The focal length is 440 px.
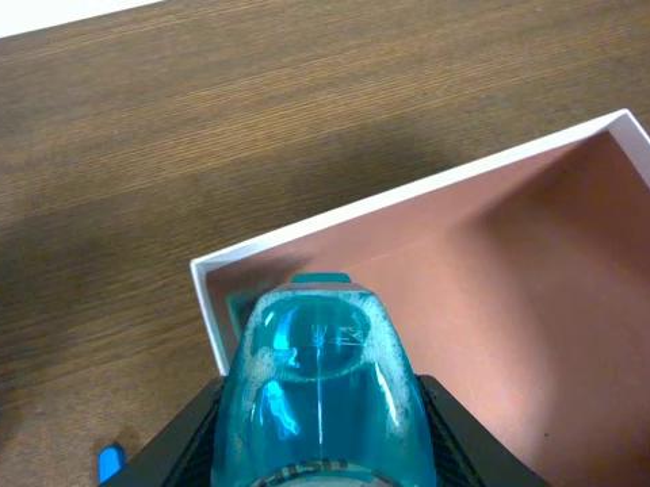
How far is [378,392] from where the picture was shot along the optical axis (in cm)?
7.3

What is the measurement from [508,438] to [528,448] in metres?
0.011

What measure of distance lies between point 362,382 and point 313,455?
0.014 metres

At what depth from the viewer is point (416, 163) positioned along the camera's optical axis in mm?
281

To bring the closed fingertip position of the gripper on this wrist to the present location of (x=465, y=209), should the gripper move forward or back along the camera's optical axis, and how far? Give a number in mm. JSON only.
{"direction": "forward", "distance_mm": 141}

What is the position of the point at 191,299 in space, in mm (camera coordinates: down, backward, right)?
(32, -251, -76)

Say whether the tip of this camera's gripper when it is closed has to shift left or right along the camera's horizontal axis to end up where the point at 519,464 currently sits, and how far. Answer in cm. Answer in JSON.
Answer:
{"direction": "right", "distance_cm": 2.6}

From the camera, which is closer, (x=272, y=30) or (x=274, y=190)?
(x=274, y=190)

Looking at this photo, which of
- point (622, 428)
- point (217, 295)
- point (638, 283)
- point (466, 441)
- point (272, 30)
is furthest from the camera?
point (272, 30)

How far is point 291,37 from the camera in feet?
1.028

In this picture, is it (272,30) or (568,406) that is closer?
(568,406)

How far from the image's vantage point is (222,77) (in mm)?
302

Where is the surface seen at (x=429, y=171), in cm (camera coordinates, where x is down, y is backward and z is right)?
(-4.6, -27.9, 6.7)

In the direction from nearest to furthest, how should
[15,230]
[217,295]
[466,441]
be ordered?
[466,441]
[217,295]
[15,230]

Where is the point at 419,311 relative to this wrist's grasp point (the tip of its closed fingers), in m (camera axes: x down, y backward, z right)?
(0.005, -0.155, 0.054)

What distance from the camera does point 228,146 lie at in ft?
0.930

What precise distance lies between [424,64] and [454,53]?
0.080ft

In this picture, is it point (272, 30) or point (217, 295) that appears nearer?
point (217, 295)

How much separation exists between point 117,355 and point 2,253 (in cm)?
9.7

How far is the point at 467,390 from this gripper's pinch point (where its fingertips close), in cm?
16.7

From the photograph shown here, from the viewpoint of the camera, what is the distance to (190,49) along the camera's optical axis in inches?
12.18

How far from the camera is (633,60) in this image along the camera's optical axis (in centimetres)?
31.0

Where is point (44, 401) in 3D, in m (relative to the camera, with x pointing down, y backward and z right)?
(0.084, -0.233, -0.149)

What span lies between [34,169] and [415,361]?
10.30 inches

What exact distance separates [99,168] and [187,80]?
0.274 feet

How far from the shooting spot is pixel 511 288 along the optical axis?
0.254 meters

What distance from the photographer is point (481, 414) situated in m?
0.231
